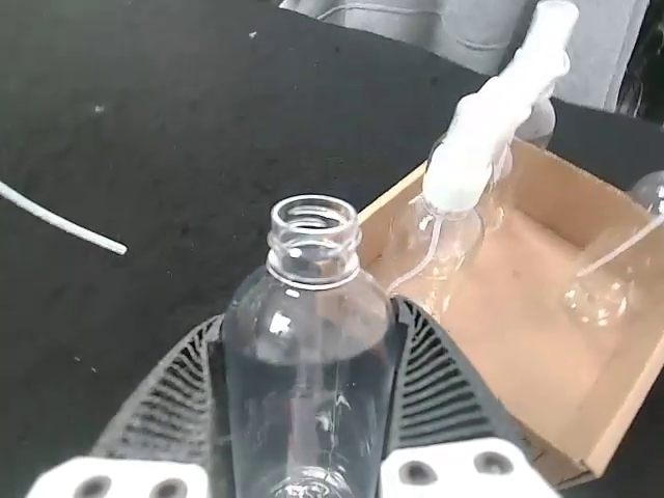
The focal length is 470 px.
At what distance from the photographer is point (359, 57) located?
0.420 meters

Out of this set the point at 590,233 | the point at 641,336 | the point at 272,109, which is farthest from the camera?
the point at 272,109

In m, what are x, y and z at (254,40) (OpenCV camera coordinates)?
(-0.065, -0.185, 0.433)

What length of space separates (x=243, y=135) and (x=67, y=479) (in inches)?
12.27

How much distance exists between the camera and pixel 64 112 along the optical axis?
0.373 metres

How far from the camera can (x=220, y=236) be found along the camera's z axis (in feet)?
0.999

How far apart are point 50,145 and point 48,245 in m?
0.095

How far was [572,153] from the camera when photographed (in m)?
0.355

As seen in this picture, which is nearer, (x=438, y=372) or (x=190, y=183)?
(x=438, y=372)

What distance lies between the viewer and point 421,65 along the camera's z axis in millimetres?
415

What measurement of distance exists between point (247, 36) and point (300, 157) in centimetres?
16.4

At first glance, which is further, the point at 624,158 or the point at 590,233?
the point at 624,158

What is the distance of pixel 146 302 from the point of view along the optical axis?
0.276 meters

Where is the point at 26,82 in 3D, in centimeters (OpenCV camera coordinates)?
(-25.0, -13.4, 39.4)

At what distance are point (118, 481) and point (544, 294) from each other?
0.265 metres

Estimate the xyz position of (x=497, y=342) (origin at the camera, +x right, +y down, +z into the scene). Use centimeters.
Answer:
(9.5, 5.5, 26.4)

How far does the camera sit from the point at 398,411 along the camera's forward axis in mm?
89

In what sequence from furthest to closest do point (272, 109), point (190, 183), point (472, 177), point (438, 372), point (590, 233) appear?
point (272, 109) → point (190, 183) → point (590, 233) → point (472, 177) → point (438, 372)

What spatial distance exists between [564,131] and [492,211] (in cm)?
12.0

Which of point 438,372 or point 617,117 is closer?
point 438,372

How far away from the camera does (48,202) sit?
31.8 cm

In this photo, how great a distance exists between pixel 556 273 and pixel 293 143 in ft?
0.661

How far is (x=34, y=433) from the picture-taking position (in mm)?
232
